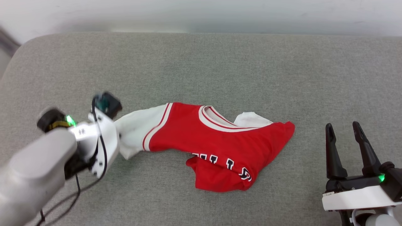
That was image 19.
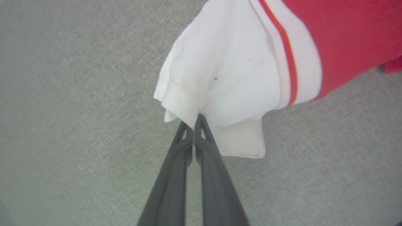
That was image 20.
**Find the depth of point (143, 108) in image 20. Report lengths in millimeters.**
Around 144 millimeters.

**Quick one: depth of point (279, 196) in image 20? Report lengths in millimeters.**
Around 134 millimeters.

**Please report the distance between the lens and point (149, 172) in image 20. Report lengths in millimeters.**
Around 145 millimeters.

